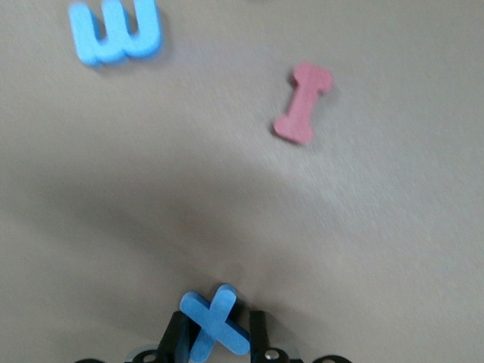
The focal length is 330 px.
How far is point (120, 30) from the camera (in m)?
0.14
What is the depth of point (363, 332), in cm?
15.6
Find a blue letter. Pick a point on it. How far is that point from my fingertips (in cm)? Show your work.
Where the fingertips would meet: at (218, 328), depth ~ 16.4 cm
Blue letter: at (119, 45), depth ~ 13.9 cm
Forward = object depth - fingertip depth = 13.9 - 16.4 = -2.5 cm
Right of the fingertips ~ -4.0 cm
Down from the fingertips ~ -12.8 cm
Total distance = sqrt(forward**2 + right**2 + down**2) = sqrt((-2.5)**2 + (-4.0)**2 + (-12.8)**2) = 13.6 cm
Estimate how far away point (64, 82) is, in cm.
14.6
